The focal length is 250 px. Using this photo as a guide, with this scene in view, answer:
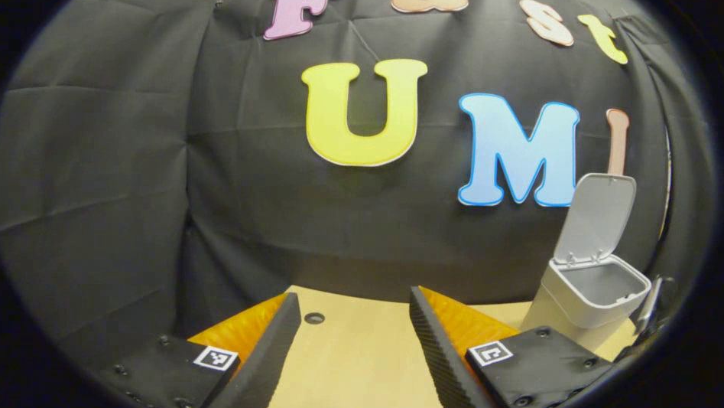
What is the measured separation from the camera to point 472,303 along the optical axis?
65.6cm

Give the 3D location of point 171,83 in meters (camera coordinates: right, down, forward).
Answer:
(-0.729, -0.507, 0.613)

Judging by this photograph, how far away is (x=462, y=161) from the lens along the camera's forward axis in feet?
1.959

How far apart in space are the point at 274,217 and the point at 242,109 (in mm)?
435

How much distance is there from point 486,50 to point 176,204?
4.006 ft

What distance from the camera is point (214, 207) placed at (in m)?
0.796

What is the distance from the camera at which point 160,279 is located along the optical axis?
0.633 metres

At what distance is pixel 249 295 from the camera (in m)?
0.833

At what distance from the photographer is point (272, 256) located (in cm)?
77.3

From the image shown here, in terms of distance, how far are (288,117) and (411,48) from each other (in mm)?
446

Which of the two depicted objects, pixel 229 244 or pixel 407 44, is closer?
pixel 407 44

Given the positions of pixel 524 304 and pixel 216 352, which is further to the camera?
pixel 524 304

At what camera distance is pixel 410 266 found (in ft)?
2.217

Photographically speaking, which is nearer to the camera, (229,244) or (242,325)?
(242,325)

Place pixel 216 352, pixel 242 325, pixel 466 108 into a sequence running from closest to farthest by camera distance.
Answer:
pixel 216 352
pixel 242 325
pixel 466 108

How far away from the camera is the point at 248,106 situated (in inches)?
27.69

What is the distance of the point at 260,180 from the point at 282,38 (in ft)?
1.912

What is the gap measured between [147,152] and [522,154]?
1172 mm

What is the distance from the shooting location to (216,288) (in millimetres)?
853

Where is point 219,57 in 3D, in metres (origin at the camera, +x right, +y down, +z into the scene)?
(-0.581, -0.674, 0.704)

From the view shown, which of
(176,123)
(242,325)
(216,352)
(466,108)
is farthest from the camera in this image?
(176,123)

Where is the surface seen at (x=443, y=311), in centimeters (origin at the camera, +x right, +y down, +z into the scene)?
(4.6, 6.8, 11.9)

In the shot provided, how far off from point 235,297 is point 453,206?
90.4 centimetres
